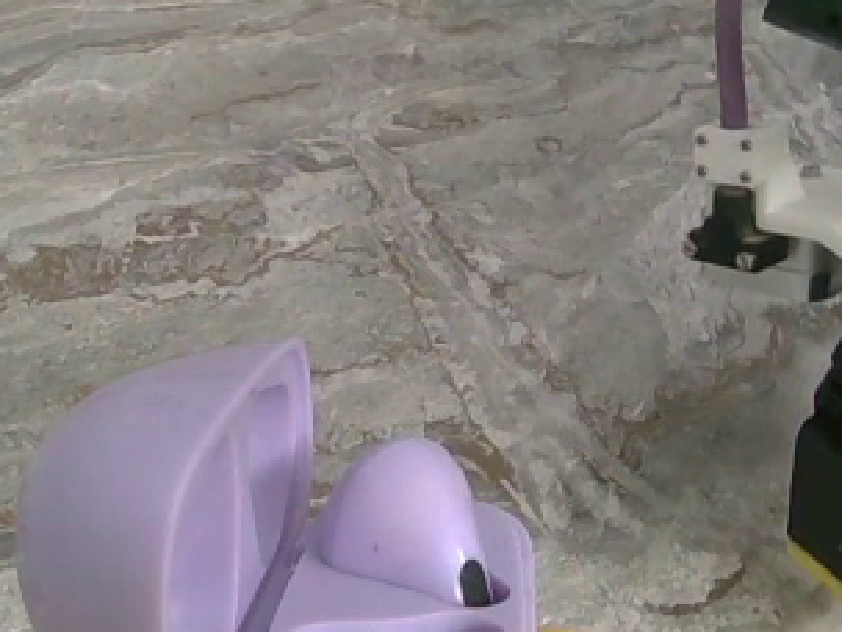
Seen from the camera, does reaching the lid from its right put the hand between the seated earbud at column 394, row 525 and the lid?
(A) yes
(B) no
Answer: A
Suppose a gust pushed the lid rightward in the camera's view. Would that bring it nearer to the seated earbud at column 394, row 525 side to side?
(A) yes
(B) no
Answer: A
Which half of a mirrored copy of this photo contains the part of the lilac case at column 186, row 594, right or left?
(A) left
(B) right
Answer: B
